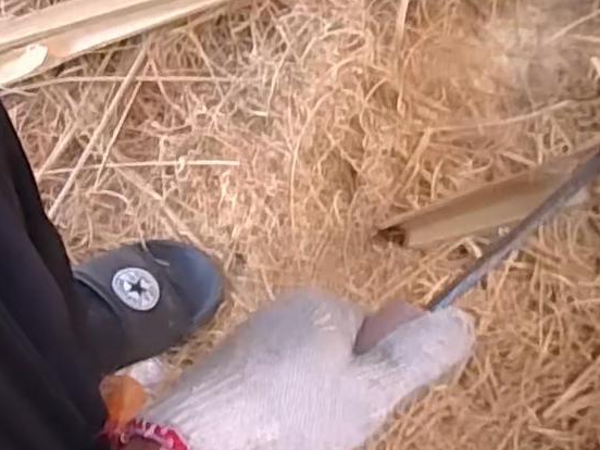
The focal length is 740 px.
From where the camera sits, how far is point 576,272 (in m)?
0.71

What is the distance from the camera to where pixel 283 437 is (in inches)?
12.66

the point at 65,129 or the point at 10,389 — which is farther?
the point at 65,129

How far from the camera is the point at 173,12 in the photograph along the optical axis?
0.71m

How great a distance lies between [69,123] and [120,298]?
0.625 feet

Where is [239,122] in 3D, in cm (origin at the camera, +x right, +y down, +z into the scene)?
(-6.2, -10.2, 72.4)

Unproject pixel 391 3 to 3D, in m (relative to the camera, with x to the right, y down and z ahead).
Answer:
(0.087, -0.219, 0.735)

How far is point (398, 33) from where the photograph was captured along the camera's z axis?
28.73 inches

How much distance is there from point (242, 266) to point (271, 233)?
42mm

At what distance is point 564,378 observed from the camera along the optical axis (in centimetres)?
72.0

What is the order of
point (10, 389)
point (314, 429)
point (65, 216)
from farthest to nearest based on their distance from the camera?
point (65, 216)
point (314, 429)
point (10, 389)

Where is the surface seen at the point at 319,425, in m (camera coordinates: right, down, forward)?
(0.005, 0.083, 0.328)

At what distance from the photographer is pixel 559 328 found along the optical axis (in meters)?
0.71

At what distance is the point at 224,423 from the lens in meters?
0.31

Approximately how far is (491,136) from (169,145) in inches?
12.26

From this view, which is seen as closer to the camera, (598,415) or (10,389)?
(10,389)

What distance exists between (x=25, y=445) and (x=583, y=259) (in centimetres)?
58.3

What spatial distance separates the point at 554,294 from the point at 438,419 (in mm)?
150

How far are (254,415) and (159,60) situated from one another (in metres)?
0.48

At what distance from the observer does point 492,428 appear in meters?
0.71

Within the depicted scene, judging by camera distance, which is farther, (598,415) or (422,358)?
(598,415)

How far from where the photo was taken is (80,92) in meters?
0.70

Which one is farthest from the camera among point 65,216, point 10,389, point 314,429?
point 65,216
